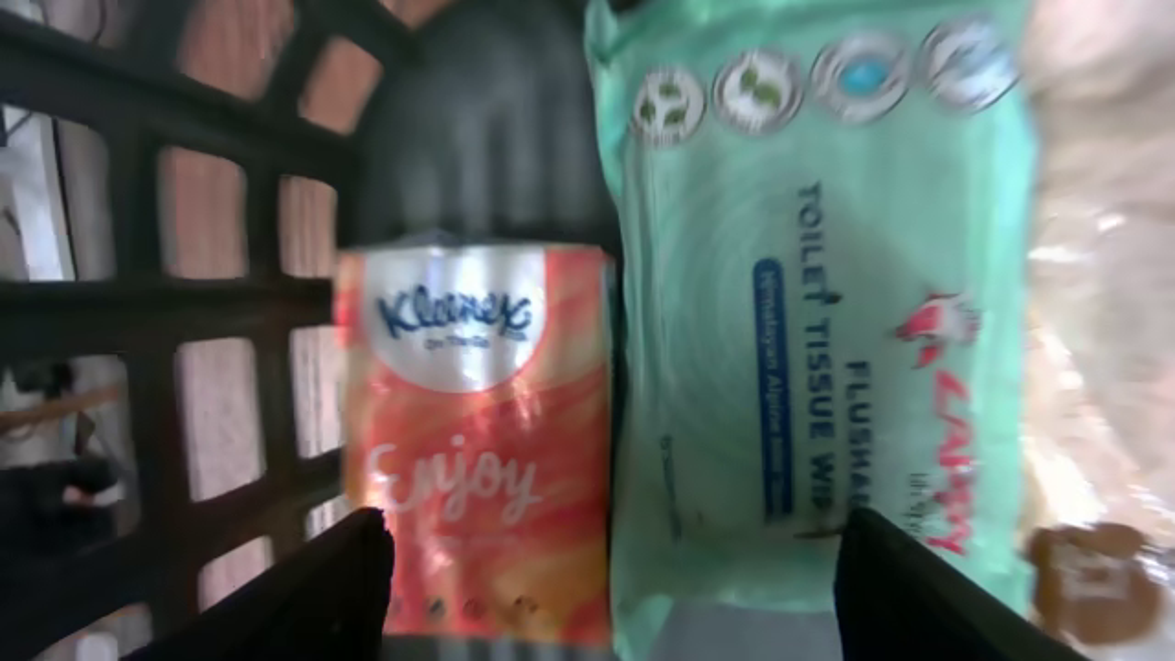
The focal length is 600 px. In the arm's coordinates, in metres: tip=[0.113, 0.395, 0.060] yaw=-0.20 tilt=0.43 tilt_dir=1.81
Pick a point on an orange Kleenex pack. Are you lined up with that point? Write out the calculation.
Orange Kleenex pack: pixel (489, 441)
Where the gripper would land: (598, 513)
Gap right in the image ≈ -0.021 m
Gap up in the image ≈ 0.012 m
Image right, in the arm's axes = (cos(yaw), sin(yaw)) = (cos(-0.20), sin(-0.20)) = (0.980, -0.199)
Image up, in the arm's axes = (-sin(yaw), cos(yaw)) = (0.199, 0.980)
Move = gap right × image right + gap up × image up = -0.021 × (0.980, -0.199) + 0.012 × (0.199, 0.980) = (-0.018, 0.016) m
New position = tip + move = (0.113, 0.395) + (-0.018, 0.016) = (0.095, 0.411) m
Length of the move = √((-0.018)² + 0.016²) = 0.024 m
Lined up (within 0.02 m)? 0.024 ≥ 0.02, so no
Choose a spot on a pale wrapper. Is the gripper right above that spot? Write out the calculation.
Pale wrapper: pixel (1084, 570)
Where the gripper would land: (598, 513)
Gap right in the image ≈ 0.086 m
Gap up in the image ≈ -0.009 m
Image right, in the arm's axes = (cos(yaw), sin(yaw)) = (cos(-0.20), sin(-0.20)) = (0.980, -0.199)
Image up, in the arm's axes = (-sin(yaw), cos(yaw)) = (0.199, 0.980)
Move = gap right × image right + gap up × image up = 0.086 × (0.980, -0.199) + (-0.009) × (0.199, 0.980) = (0.082, -0.026) m
New position = tip + move = (0.113, 0.395) + (0.082, -0.026) = (0.195, 0.369) m
Length of the move = √(0.082² + (-0.026)²) = 0.086 m
Lined up (within 0.02 m)? 0.086 ≥ 0.02, so no
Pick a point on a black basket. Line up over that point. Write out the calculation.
Black basket: pixel (166, 314)
Where the gripper would land: (598, 513)
Gap right in the image ≈ -0.061 m
Gap up in the image ≈ 0.036 m
Image right, in the arm's axes = (cos(yaw), sin(yaw)) = (cos(-0.20), sin(-0.20)) = (0.980, -0.199)
Image up, in the arm's axes = (-sin(yaw), cos(yaw)) = (0.199, 0.980)
Move = gap right × image right + gap up × image up = -0.061 × (0.980, -0.199) + 0.036 × (0.199, 0.980) = (-0.053, 0.047) m
New position = tip + move = (0.113, 0.395) + (-0.053, 0.047) = (0.060, 0.442) m
Length of the move = √((-0.053)² + 0.047²) = 0.071 m
Already lined up (within 0.02 m)? 0.071 ≥ 0.02, so no
